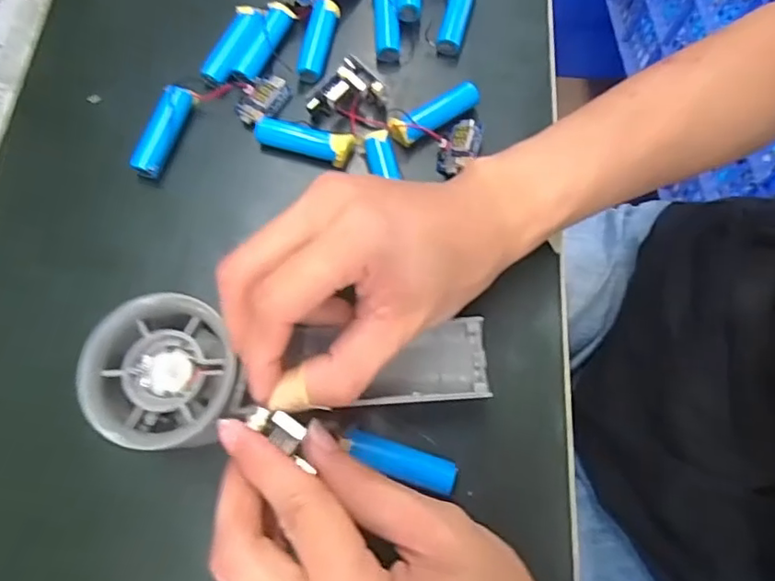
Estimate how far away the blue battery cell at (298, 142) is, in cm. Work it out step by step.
Endpoints: (253, 131), (353, 153)
Real size ≈ 5.5 cm
Apparent size = sqrt((353 - 253)^2 + (153 - 131)^2) = 102 px
Focal length ≈ 580 px
Depth = focal length * real size / apparent size = 580 * 5.5 / 102 = 31.3 cm
